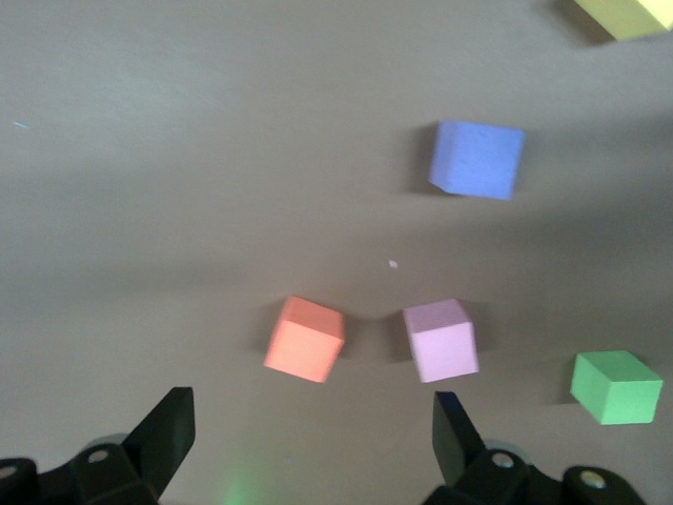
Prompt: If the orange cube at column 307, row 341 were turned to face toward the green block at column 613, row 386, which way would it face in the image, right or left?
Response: right

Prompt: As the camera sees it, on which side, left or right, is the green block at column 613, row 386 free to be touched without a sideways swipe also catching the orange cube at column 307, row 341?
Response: right

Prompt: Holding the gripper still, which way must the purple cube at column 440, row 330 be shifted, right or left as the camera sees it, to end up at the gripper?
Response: left

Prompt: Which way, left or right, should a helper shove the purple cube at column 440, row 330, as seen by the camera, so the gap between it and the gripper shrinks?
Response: left

